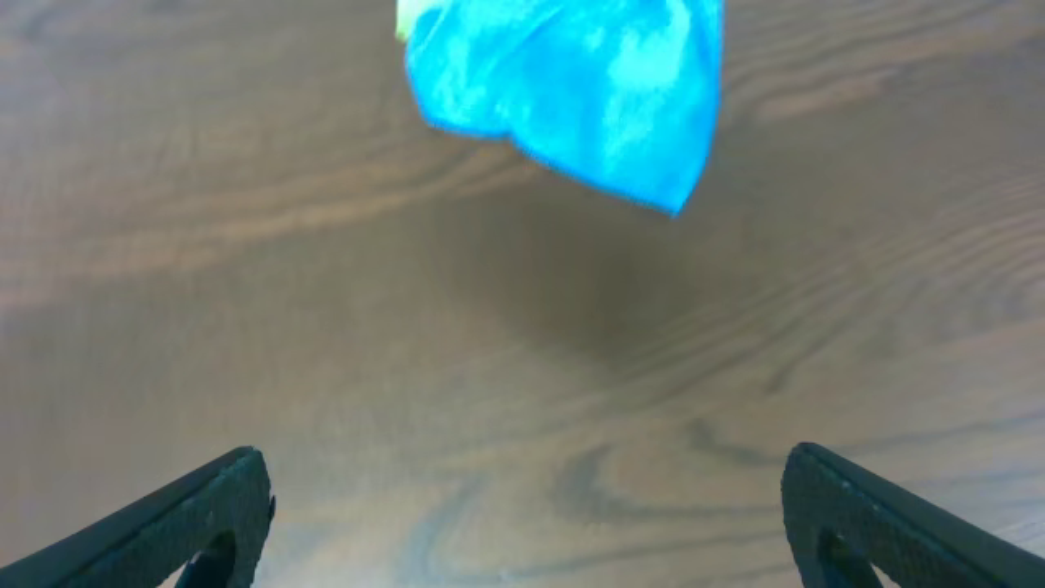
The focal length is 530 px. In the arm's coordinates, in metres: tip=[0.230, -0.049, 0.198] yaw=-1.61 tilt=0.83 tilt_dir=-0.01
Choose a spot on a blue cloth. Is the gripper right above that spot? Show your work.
Blue cloth: pixel (575, 75)
Where the gripper would land: (528, 505)
Gap right in the picture: about 0.032 m
Gap up in the picture: about 0.276 m
Picture right, in the arm's axes = (cos(yaw), sin(yaw)) = (cos(-1.61), sin(-1.61)) = (-0.039, -0.999)
Picture up, in the arm's axes = (-sin(yaw), cos(yaw)) = (0.999, -0.039)
Move = gap right * picture right + gap up * picture up = 0.032 * (-0.039, -0.999) + 0.276 * (0.999, -0.039) = (0.274, -0.043) m
New position = tip + move = (0.230, -0.049) + (0.274, -0.043) = (0.504, -0.092) m
Length of the move = sqrt(0.274^2 + (-0.043)^2) = 0.277 m
Lined up (within 0.02 m)? 0.277 >= 0.02, so no
